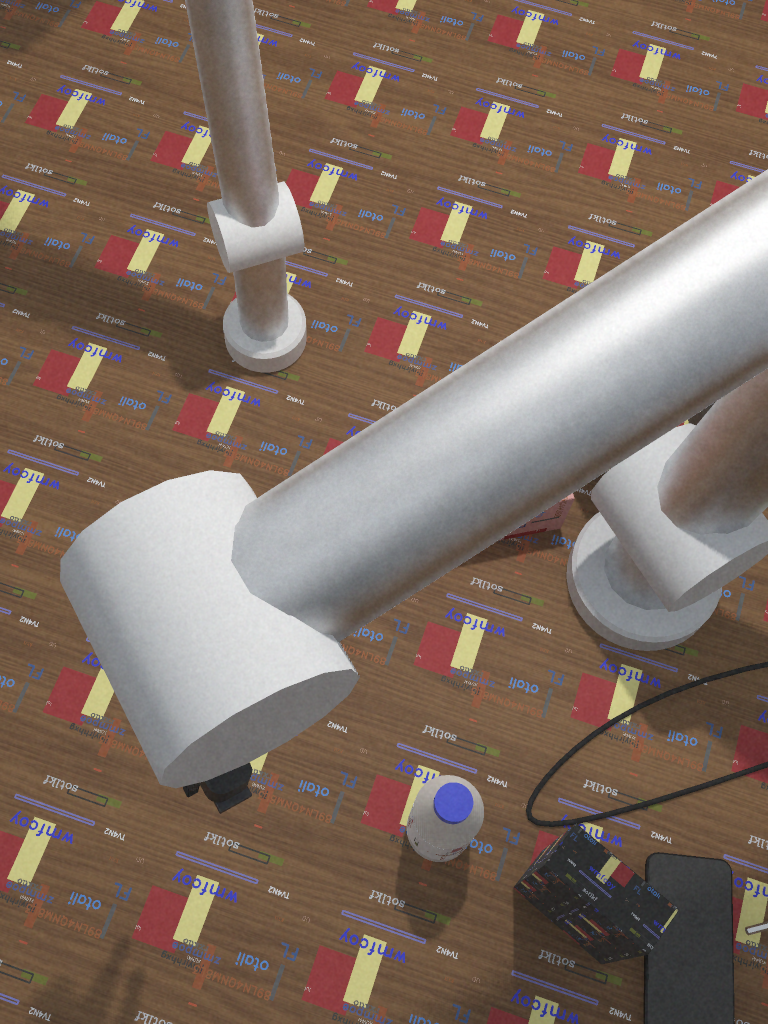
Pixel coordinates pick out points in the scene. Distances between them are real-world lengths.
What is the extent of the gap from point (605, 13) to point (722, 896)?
1.018m

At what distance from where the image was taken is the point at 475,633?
3.633 ft

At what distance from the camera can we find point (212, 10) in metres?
0.853

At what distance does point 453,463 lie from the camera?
1.796 ft

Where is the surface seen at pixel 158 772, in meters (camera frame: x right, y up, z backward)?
(-0.106, -0.122, -0.555)

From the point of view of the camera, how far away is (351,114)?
1.346m

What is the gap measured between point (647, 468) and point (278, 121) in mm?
649

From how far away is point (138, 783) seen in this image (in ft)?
3.410

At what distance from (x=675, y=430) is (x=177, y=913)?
1.904 feet

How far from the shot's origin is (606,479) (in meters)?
0.978

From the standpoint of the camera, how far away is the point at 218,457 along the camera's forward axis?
1.168 metres

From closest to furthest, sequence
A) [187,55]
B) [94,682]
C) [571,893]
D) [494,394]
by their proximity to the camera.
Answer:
[494,394] → [571,893] → [94,682] → [187,55]

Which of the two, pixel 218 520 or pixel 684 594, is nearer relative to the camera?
pixel 218 520

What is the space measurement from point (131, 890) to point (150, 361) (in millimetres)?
518

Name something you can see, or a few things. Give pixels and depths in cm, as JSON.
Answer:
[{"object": "box", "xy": [596, 898], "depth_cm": 86.2}]

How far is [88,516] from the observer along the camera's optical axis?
1.137 meters

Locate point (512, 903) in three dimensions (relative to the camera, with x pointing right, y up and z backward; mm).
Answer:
(110, -336, -1013)

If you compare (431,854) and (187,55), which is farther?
(187,55)
